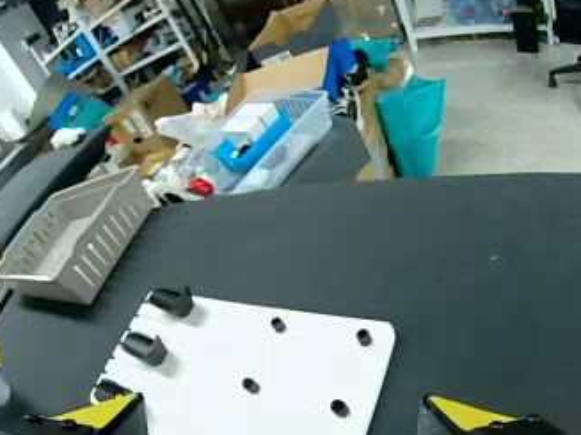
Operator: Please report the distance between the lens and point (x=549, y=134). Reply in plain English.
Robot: The range from the camera to point (x=549, y=134) is 1.473 metres.
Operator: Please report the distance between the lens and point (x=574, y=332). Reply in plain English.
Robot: The range from the camera to point (x=574, y=332) is 0.214 metres.
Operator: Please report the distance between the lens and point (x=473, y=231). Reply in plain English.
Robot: The range from the camera to point (x=473, y=231) is 0.326 metres.
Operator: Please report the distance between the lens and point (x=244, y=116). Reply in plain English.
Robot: The range from the camera to point (x=244, y=116) is 0.827 metres.
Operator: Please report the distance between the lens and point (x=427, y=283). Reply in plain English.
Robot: The range from the camera to point (x=427, y=283) is 0.306 metres.
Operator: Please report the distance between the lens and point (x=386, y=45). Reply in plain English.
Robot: The range from the camera to point (x=386, y=45) is 1.410 metres.
